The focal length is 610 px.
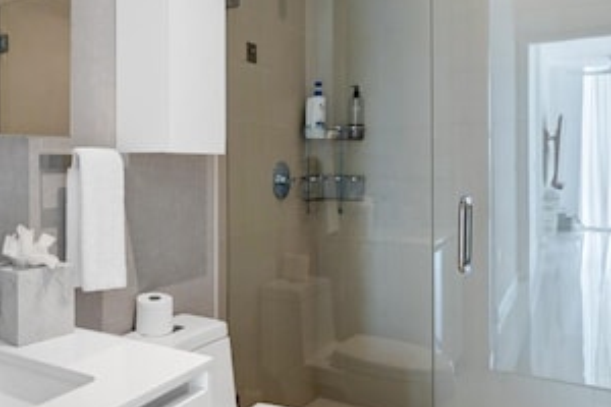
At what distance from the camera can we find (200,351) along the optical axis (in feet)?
5.41

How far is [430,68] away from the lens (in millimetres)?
2309

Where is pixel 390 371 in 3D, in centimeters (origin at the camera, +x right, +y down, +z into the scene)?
(30, 63, 245)

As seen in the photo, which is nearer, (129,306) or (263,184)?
(129,306)

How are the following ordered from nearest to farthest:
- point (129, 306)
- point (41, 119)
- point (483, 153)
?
point (41, 119), point (129, 306), point (483, 153)

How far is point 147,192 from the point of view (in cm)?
176

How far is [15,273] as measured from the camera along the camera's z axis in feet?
3.77

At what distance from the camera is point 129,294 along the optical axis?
168 centimetres

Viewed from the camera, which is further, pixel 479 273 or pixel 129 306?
pixel 479 273

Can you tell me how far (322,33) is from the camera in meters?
2.42

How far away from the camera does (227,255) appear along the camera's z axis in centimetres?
215

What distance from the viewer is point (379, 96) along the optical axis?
7.86 feet

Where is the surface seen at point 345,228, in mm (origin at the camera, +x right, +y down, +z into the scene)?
(138, 94, 2467)

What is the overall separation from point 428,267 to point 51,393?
1594 millimetres

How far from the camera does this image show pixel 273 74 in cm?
230

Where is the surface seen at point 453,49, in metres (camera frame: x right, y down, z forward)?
(0.51, -0.56, 2.30)

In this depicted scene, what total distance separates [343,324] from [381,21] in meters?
1.18

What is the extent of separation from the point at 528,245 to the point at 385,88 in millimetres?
736

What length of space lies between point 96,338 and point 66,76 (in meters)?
0.64

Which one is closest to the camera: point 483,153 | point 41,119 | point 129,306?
point 41,119

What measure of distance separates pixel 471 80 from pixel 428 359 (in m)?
1.02

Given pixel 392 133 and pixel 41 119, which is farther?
pixel 392 133

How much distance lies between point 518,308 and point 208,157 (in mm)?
1190
